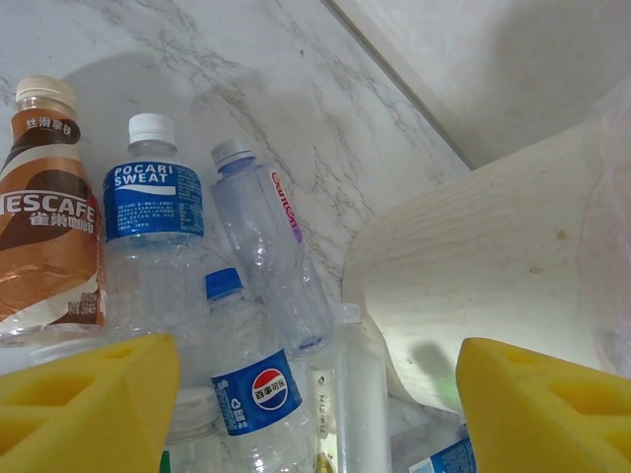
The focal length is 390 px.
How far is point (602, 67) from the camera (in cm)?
44.7
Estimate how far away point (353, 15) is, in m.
0.498
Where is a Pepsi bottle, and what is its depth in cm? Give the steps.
Position in the image: (246, 383)
Opposite edges: (213, 383), (287, 365)
Apparent size = sqrt((287 - 213)**2 + (383 - 365)**2) = 76 px
Physical size ~ 5.2 cm
Distance = focal length * physical size / apparent size = 390 * 5.2 / 76 = 26.7 cm
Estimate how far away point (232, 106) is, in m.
0.362
